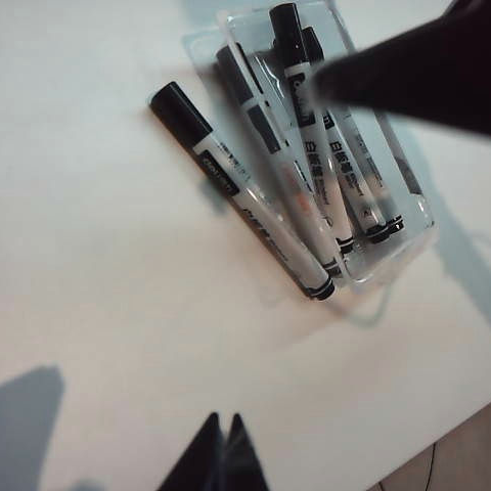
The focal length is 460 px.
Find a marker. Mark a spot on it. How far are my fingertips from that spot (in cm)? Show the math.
Where the fingertips would meet: at (223, 432), depth ≈ 9.5 cm
Marker: at (170, 104), depth ≈ 23.6 cm
Ahead = object depth - fingertip depth = 23.6 - 9.5 = 14.1 cm
Right of the fingertips ≈ -4.0 cm
Down from the fingertips ≈ -11.0 cm
Straight-line distance = sqrt(ahead^2 + right^2 + down^2) = sqrt(14.1^2 + (-4.0)^2 + (-11.0)^2) = 18.3 cm
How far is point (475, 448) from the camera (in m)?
1.53
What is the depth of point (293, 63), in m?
0.28
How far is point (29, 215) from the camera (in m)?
0.20
